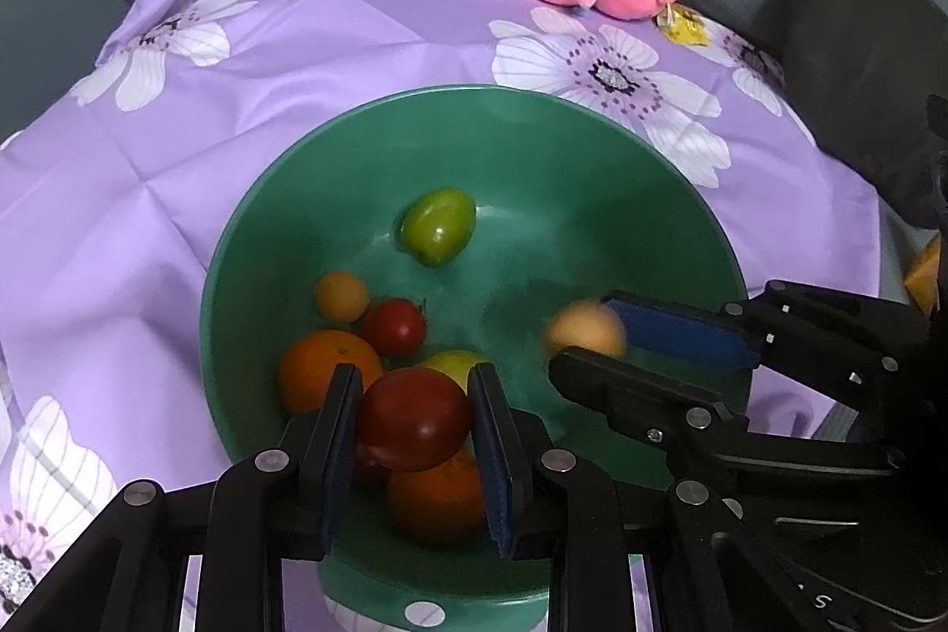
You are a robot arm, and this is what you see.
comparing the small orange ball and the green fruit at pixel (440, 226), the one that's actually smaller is the small orange ball.
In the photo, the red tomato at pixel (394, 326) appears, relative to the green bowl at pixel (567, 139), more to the left.
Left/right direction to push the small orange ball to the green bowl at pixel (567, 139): right.
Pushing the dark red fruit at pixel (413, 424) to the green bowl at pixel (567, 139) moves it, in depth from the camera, farther
